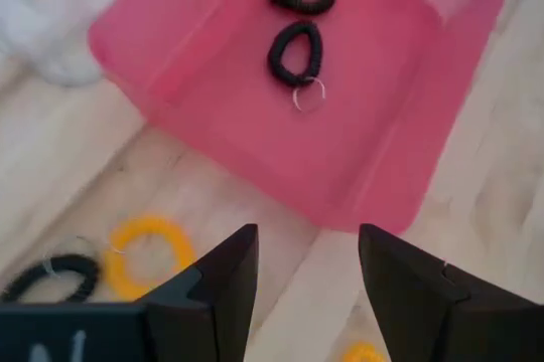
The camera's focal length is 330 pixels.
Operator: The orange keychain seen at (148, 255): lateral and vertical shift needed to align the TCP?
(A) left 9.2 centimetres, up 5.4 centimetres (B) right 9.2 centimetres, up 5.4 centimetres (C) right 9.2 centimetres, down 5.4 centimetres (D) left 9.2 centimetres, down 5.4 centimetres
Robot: D
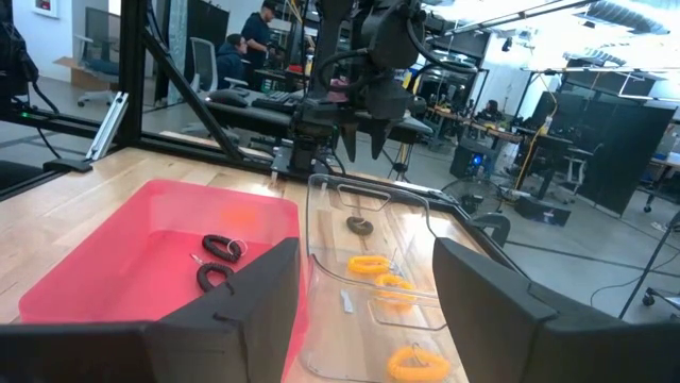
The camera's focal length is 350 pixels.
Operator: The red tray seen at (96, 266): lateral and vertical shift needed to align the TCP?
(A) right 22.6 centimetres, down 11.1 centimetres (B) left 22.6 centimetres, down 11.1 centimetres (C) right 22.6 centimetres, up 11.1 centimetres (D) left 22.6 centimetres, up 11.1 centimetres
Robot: B
